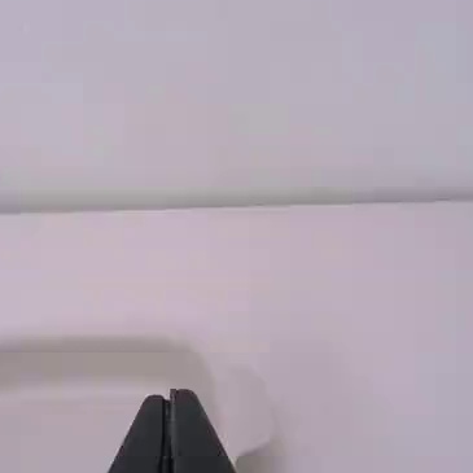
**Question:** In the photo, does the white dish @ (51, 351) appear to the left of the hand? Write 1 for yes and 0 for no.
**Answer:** 1

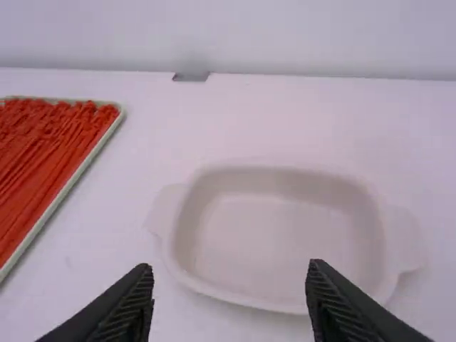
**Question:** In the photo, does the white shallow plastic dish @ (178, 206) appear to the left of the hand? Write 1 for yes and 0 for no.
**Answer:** 1

